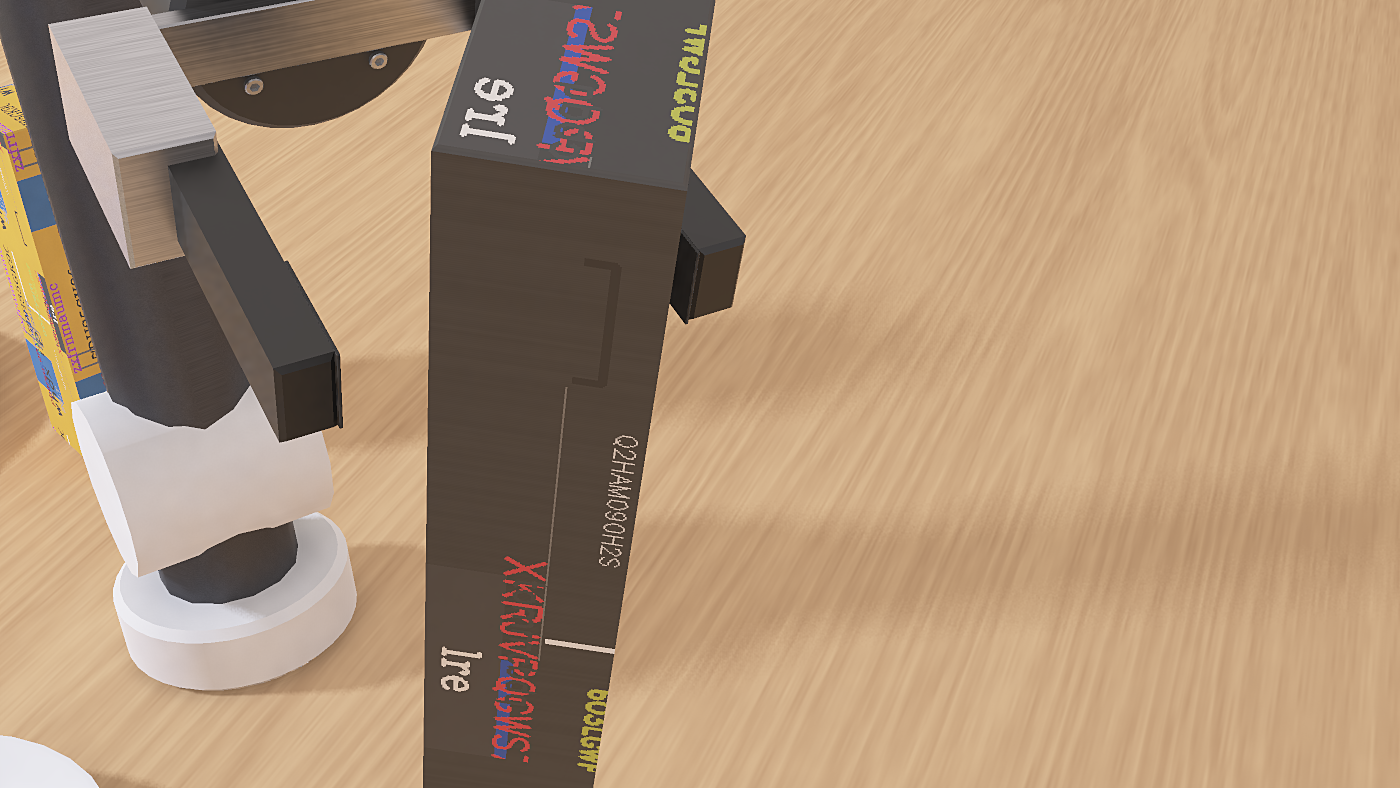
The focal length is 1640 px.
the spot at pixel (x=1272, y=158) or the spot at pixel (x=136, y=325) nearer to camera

Measured from the camera, the closer of the spot at pixel (x=1272, y=158) and the spot at pixel (x=136, y=325) is the spot at pixel (x=136, y=325).

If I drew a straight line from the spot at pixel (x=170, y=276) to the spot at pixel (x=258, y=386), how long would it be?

The real-world distance between the spot at pixel (x=170, y=276) and the spot at pixel (x=258, y=386) is approximately 14.3 inches.

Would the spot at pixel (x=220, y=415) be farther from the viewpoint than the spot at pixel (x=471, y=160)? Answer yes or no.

Yes

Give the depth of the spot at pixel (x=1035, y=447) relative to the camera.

The spot at pixel (x=1035, y=447) appears at a camera distance of 34.6 inches.

